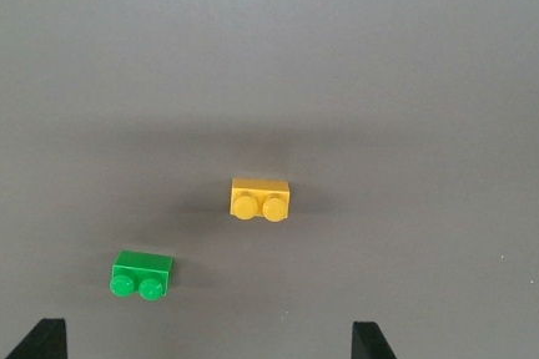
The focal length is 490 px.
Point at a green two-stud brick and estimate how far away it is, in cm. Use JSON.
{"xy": [145, 273], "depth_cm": 53.7}
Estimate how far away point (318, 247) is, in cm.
57.5
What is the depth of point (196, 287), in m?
0.59
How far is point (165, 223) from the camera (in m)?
0.57
